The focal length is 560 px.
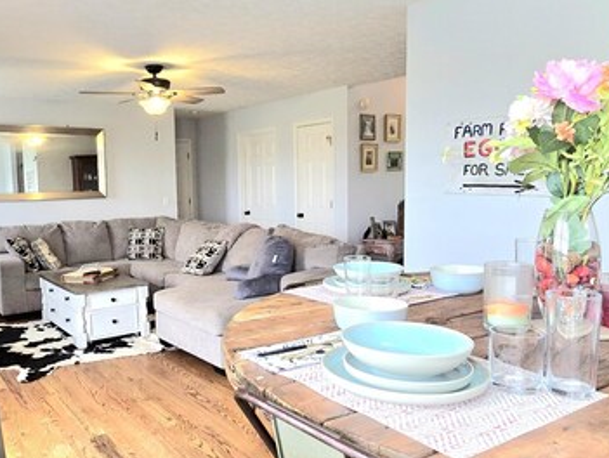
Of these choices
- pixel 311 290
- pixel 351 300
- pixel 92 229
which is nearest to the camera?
pixel 351 300

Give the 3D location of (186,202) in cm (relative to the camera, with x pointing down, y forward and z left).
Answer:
(-43, 881, 189)

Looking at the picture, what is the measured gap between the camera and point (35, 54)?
13.0 ft

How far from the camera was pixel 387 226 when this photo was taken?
264 inches

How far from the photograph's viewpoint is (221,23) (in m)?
3.46

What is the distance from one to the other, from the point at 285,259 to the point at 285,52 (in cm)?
160

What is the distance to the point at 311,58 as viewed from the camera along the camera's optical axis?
462 centimetres

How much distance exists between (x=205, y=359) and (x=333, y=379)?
265cm

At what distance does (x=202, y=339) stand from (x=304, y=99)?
3.92 metres

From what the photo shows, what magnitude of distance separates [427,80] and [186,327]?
216 centimetres

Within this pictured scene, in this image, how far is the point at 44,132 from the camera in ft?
19.5

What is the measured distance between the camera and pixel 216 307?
3.59 meters

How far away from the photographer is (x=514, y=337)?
3.67 ft

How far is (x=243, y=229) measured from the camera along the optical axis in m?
5.21

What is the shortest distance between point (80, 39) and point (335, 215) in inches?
143

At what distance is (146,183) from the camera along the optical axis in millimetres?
6788

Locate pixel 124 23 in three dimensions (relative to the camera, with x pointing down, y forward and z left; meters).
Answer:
(-1.24, 3.33, 1.10)

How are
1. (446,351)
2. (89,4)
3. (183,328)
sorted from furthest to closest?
(183,328) → (89,4) → (446,351)

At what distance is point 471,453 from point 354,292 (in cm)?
95

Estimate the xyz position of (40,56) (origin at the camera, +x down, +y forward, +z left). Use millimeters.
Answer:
(-1279, 4001, 1957)

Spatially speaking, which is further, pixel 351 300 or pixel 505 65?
pixel 505 65

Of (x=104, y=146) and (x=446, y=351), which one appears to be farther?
(x=104, y=146)

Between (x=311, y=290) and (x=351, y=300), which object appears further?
(x=311, y=290)
